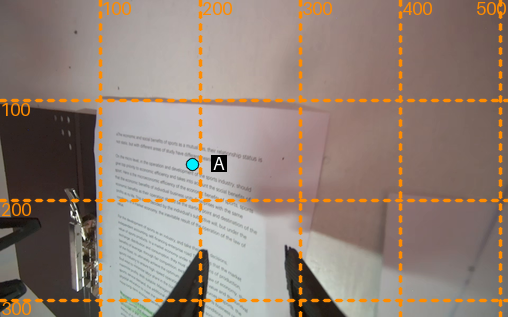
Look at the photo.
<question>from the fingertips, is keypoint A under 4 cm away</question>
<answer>no</answer>
